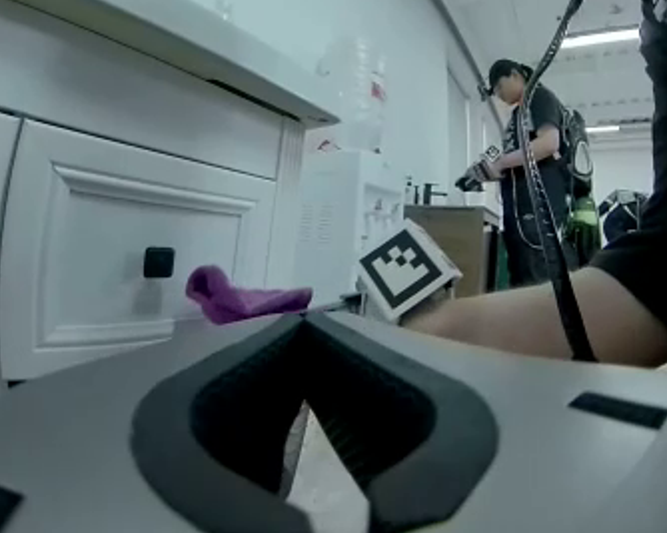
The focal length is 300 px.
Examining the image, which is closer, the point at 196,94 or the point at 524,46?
the point at 196,94

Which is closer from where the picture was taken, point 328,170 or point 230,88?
point 230,88

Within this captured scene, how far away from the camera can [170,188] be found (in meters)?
0.273

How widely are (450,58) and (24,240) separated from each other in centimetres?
385.9

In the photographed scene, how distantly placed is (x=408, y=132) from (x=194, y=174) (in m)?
1.804

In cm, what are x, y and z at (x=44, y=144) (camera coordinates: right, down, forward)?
(-23.6, -8.2, 16.8)

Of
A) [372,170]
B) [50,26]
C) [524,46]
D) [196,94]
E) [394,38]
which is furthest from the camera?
[524,46]

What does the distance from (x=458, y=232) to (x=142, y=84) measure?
62.04 inches

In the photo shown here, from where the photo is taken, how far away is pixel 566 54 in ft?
9.088

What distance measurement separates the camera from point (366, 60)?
0.947 m

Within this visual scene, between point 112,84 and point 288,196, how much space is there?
26.7 cm

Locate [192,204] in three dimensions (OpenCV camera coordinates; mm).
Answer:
(-152, -61, 300)

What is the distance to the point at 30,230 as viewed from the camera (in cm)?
18.0

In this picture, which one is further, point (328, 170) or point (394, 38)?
point (394, 38)

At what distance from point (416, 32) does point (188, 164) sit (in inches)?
94.55

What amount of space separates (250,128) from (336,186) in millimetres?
611

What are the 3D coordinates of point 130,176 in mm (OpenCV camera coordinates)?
(-190, -74, 236)

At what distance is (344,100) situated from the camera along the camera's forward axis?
960 millimetres

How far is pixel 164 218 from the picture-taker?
0.279 metres

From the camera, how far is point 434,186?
6.613 feet

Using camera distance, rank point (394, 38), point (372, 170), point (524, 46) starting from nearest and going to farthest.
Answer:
point (372, 170)
point (394, 38)
point (524, 46)

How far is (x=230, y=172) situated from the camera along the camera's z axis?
1.079ft

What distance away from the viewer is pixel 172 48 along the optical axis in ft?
0.687
